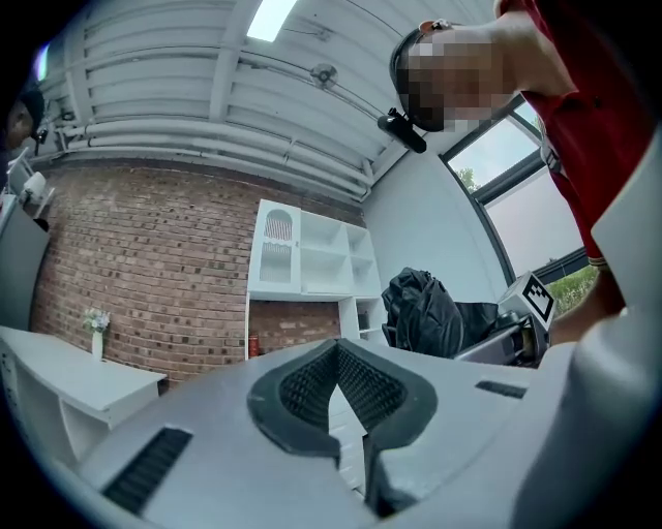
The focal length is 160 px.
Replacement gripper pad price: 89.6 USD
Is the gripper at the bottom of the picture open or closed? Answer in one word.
Open
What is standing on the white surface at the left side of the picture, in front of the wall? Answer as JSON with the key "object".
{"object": "white vase with flowers"}
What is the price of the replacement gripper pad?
The replacement gripper pad costs 89.6 USD.
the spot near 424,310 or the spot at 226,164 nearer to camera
spot near 424,310
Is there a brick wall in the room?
Yes, there is.
